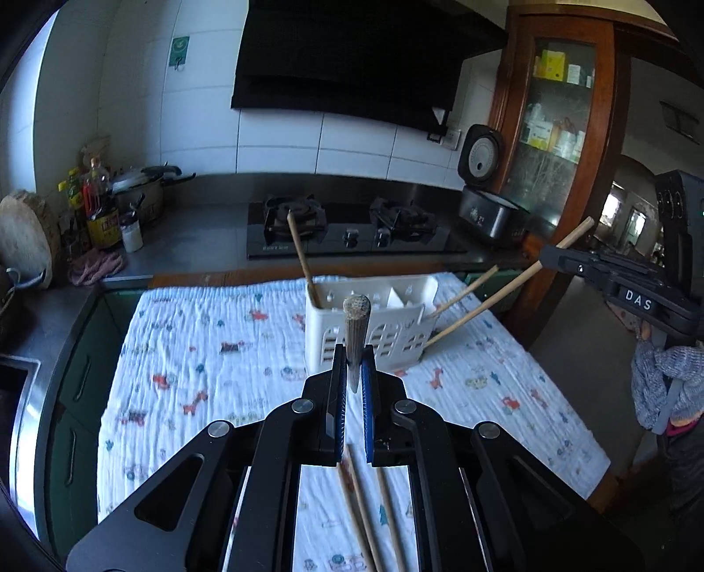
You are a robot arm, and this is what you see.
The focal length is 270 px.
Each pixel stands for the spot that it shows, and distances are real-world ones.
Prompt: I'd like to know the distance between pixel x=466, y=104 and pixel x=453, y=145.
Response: The distance of pixel x=466, y=104 from pixel x=453, y=145 is about 24.2 cm.

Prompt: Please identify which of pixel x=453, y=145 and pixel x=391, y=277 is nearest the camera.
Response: Weighing pixel x=453, y=145 against pixel x=391, y=277 for camera distance, the nearer is pixel x=391, y=277.

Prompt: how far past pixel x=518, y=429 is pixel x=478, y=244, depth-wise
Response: Pixel x=478, y=244 is more remote from the camera than pixel x=518, y=429 by 69.7 cm.

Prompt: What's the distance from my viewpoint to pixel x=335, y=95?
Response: Looking through the camera, pixel x=335, y=95 is about 84.3 cm away.

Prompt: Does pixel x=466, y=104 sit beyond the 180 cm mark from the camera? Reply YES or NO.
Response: NO.

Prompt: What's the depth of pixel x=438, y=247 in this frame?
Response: Pixel x=438, y=247 appears at a camera distance of 92.8 cm.

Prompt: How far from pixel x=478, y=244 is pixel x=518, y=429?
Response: The straight-line distance between pixel x=518, y=429 and pixel x=478, y=244 is 84.3 cm.

